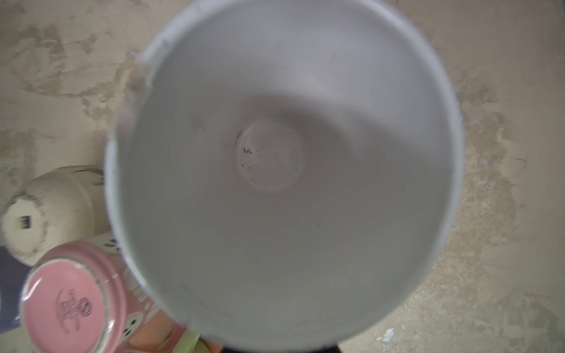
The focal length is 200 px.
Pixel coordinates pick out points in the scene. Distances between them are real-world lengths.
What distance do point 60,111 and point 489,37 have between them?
21.88 inches

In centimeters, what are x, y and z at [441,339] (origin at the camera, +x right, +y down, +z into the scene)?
(17.6, 16.7, 21.5)

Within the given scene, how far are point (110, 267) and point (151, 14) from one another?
303mm

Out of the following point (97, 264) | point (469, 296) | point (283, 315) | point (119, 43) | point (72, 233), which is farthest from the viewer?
point (119, 43)

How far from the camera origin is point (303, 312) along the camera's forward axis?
0.214ft

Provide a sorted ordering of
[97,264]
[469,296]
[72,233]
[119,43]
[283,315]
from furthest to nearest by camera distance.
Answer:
[119,43] > [469,296] > [72,233] > [97,264] > [283,315]

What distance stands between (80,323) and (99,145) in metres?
0.221

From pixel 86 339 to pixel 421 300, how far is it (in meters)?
0.302

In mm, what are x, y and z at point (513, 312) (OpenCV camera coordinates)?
(245, 135, 207)

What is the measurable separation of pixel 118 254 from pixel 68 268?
0.029m

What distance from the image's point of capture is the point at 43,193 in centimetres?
17.8

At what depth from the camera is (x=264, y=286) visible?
0.074 m

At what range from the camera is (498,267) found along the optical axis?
8.27 inches

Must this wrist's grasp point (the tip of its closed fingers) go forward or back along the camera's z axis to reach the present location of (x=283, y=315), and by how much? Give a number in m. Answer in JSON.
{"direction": "back", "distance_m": 0.027}

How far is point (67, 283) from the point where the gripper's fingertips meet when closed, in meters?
0.159

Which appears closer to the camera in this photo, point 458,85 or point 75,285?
point 75,285

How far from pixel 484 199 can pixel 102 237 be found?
0.366m

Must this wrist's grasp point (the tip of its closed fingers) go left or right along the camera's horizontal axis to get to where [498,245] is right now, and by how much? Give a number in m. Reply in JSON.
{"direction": "right", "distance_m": 0.235}

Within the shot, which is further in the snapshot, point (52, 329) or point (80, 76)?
point (80, 76)

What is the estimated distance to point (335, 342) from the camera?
55 mm

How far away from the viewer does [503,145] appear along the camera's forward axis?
0.213 m

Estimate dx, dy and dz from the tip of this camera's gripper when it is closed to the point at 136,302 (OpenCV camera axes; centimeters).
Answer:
(-10.3, 3.8, 5.1)

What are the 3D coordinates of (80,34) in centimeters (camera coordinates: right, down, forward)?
(-28.8, -19.0, 28.7)

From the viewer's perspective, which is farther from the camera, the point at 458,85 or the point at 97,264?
the point at 458,85

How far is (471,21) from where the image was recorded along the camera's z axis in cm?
22.1

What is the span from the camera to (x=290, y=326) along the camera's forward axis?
2.50 inches

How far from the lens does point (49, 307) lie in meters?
0.143
